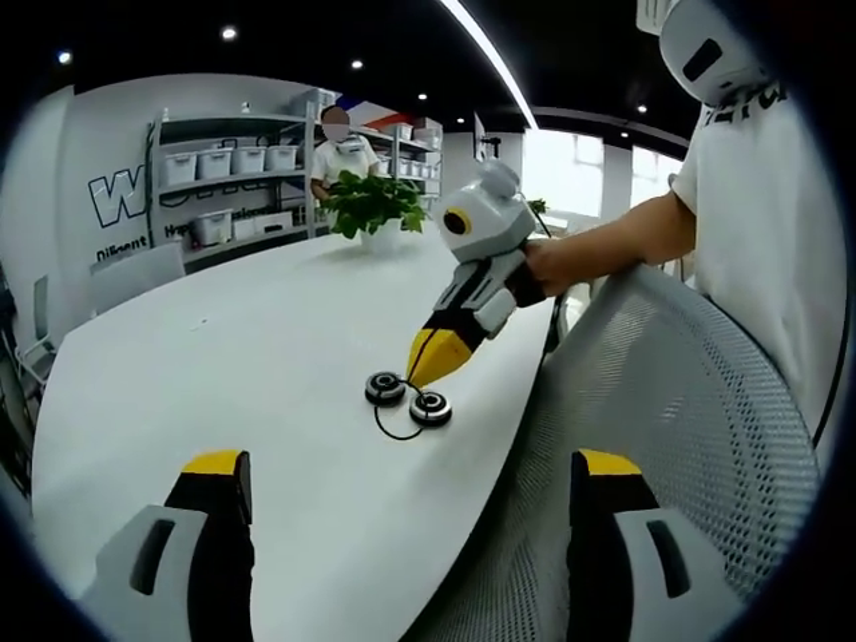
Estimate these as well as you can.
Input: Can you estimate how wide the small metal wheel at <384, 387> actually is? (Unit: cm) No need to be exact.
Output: Approximately 4 cm.
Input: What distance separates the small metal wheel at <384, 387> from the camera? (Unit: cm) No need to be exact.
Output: Estimated at 29 cm.
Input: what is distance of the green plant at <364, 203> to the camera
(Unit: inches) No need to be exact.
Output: I'd say 34 in.
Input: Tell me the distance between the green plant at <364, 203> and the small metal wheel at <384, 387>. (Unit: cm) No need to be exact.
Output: Close to 74 cm.
